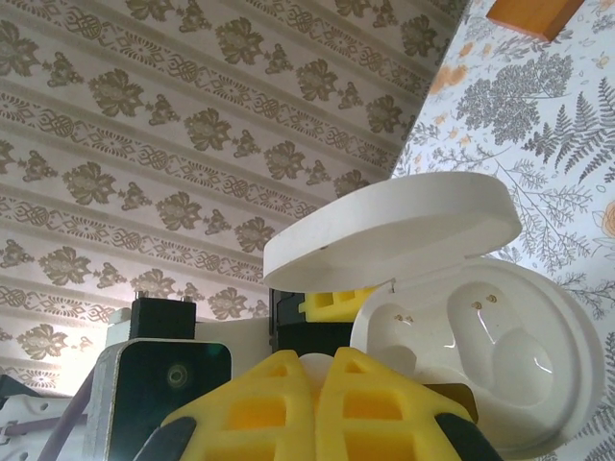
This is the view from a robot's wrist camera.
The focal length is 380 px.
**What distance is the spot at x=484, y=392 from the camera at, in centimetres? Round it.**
7 centimetres

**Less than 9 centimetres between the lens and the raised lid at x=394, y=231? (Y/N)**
Y

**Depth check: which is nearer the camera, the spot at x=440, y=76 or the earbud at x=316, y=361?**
the earbud at x=316, y=361

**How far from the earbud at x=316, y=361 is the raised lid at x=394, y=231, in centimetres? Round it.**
4 centimetres

